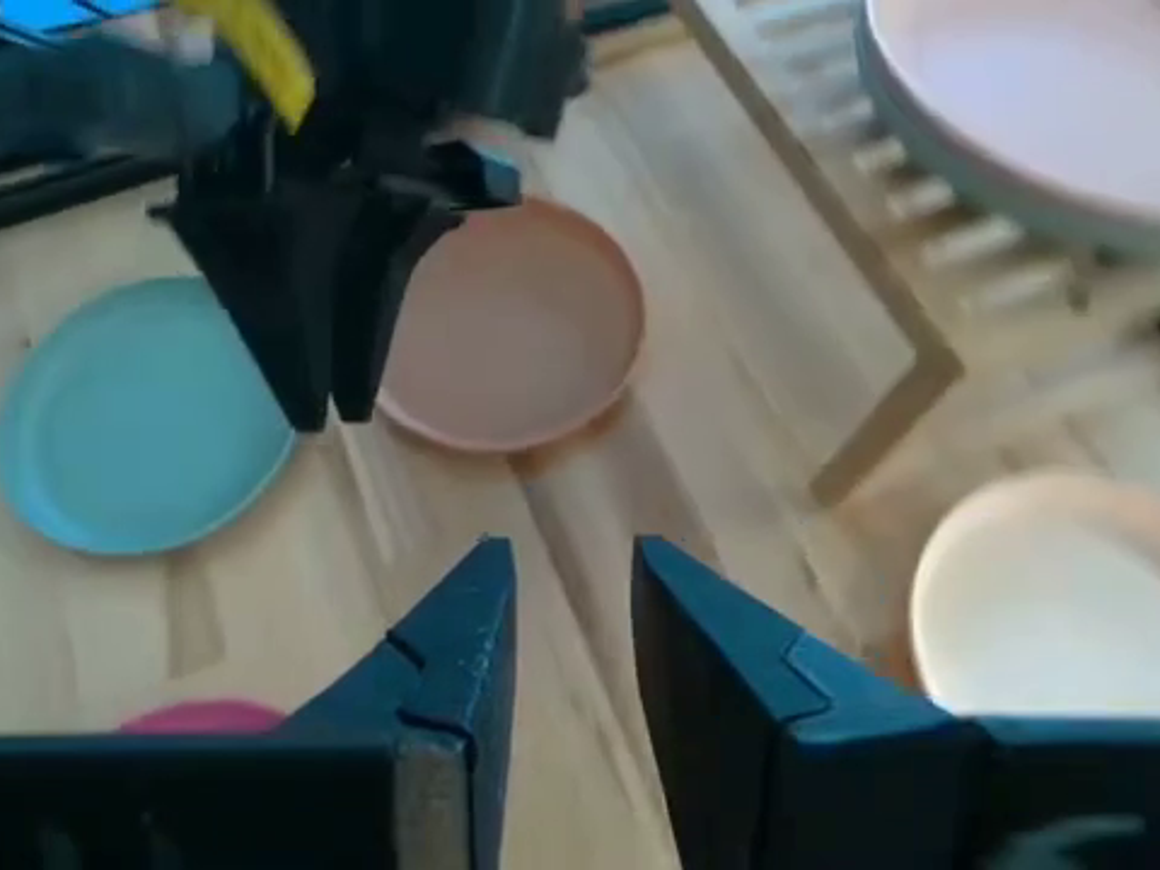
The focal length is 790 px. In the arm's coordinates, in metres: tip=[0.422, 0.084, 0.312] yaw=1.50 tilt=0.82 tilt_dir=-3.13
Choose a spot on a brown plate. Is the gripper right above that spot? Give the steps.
Brown plate: pixel (525, 327)
Spot straight below the gripper: (579, 752)
Gap right in the image ≈ -0.025 m
Gap up in the image ≈ 0.255 m
Image right, in the arm's axes = (cos(yaw), sin(yaw)) = (cos(1.50), sin(1.50)) = (0.071, 0.997)
Image up, in the arm's axes = (-sin(yaw), cos(yaw)) = (-0.997, 0.071)
Move = gap right * image right + gap up * image up = -0.025 * (0.071, 0.997) + 0.255 * (-0.997, 0.071) = (-0.256, -0.007) m
Target = tip + move = (0.422, 0.084) + (-0.256, -0.007) = (0.166, 0.077) m
Distance to move = sqrt((-0.256)^2 + (-0.007)^2) = 0.256 m
Lined up (within 0.02 m)? 0.256 >= 0.02, so no
